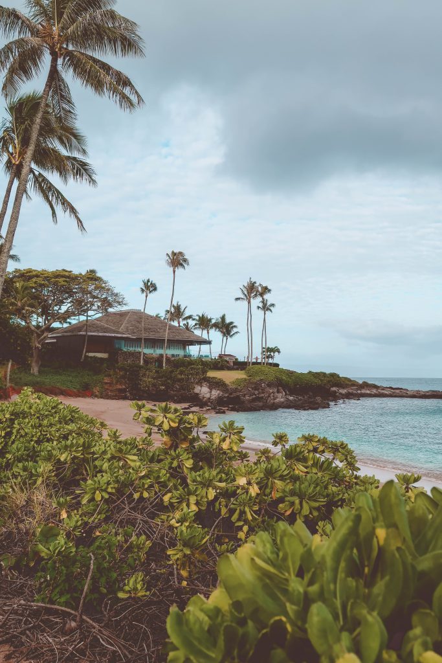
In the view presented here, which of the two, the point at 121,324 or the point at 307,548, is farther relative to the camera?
the point at 121,324

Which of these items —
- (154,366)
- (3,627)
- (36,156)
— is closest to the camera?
(3,627)

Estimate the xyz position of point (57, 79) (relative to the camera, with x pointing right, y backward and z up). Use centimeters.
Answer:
(-578, -1305, 891)

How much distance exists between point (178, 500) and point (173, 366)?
110 ft

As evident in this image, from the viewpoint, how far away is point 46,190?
15.8 meters

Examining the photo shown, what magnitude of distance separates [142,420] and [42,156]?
15.9m

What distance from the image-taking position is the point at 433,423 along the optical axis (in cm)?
2947

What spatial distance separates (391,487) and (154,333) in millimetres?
39046

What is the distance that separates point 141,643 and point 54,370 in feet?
102

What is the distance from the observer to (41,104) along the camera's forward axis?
460 inches

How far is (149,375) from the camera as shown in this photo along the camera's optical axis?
30.8 meters

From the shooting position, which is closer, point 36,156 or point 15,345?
point 36,156

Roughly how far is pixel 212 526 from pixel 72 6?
51.5 ft

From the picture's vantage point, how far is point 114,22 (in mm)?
11938

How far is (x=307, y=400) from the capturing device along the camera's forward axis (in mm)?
37219

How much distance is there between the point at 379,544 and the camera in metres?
0.88

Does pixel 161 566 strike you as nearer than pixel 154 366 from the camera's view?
Yes

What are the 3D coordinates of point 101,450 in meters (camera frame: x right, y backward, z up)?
(-1.07, -3.30, -1.06)

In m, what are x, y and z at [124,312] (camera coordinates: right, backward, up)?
(-11.29, -43.12, 2.23)

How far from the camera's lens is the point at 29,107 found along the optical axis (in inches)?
591

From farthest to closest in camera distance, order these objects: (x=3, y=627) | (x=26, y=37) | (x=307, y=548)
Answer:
1. (x=26, y=37)
2. (x=3, y=627)
3. (x=307, y=548)

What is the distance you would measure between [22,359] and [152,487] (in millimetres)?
18864

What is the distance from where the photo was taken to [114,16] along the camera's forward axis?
11820mm
